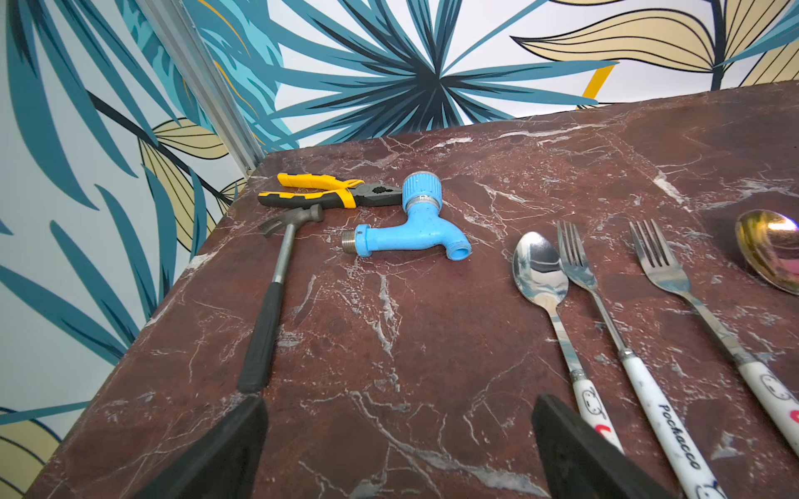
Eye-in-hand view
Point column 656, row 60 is 2.9 cm above the work surface.
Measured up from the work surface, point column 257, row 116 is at 4.1 cm.
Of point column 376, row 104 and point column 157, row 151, point column 157, row 151 is higher.
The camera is 18.4 cm above the work surface.
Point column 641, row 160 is 0.0 cm above the work surface.
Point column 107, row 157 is 9.0 cm above the work surface.
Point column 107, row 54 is 15.6 cm above the work surface.
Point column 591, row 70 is 3.0 cm above the work surface.
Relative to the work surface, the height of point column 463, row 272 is 0.0 cm.
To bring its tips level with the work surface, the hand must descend 8.2 cm.
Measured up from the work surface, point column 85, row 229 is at 5.7 cm.
